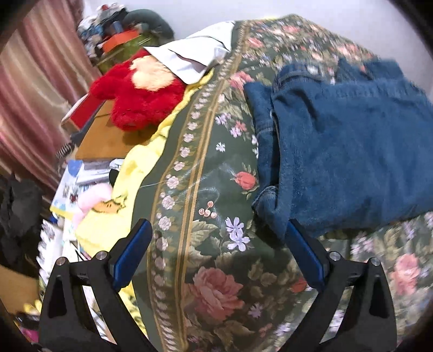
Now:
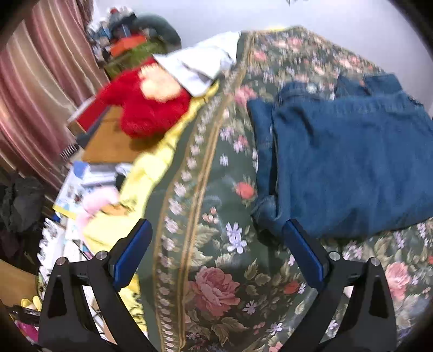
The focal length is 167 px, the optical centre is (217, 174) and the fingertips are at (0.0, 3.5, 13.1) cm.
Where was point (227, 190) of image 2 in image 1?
[225, 181]
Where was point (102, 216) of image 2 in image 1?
[93, 215]
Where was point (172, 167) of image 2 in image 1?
[163, 157]
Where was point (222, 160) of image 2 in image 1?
[218, 149]
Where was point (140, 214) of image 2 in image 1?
[131, 210]
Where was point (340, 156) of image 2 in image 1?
[346, 141]
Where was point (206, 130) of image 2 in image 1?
[200, 116]
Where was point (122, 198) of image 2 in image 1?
[114, 194]
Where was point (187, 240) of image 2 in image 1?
[182, 238]
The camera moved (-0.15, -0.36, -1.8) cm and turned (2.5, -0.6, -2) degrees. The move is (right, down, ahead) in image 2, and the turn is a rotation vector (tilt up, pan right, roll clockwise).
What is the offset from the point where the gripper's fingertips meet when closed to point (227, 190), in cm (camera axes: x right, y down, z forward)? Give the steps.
Same point in image 1: (225, 181)
Lens distortion: small
Without the rotation = (225, 181) rotated by (-2.5, 0.6, 2) degrees = (226, 189)
Disparity in x = 226 - 227 = -1 px, too small to triangulate
Depth ≈ 16.6 cm
Right of the camera = (x - centre x) × depth / focal length = (227 - 217) × 16.6 / 167 = 1.0 cm
Down from the camera = (y - centre y) × depth / focal length = (190 - 174) × 16.6 / 167 = 1.6 cm
Offset = (right, down, depth) - fingertips = (1.0, 1.6, 16.6) - (0.0, 3.5, 13.1) = (1.0, -1.9, 3.5) cm
Is that point where the fingertips would close? no
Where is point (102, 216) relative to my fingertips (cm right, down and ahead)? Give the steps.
Same point in image 1: (93, 215)
Lens distortion: too large to triangulate
Depth ≈ 17.8 cm
Right of the camera ≈ -15.4 cm
Down from the camera ≈ 5.6 cm
Offset = (right, down, depth) - fingertips = (-15.4, 5.6, 17.8) - (0.0, 3.5, 13.1) = (-15.4, 2.1, 4.7) cm
Is that point where the fingertips would close? no
